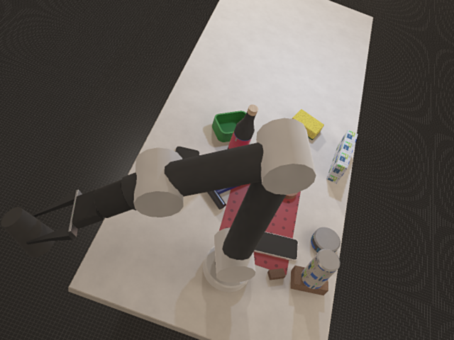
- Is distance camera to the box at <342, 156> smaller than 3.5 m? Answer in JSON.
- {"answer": true}
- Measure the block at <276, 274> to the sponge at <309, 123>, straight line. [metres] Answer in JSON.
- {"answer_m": 0.61}
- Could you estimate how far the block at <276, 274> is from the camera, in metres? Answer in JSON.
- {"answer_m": 1.39}
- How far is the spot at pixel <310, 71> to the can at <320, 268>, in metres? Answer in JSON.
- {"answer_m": 0.97}
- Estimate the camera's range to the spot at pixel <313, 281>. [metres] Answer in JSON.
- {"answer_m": 1.34}
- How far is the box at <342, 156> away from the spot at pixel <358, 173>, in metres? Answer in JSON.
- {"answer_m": 1.08}
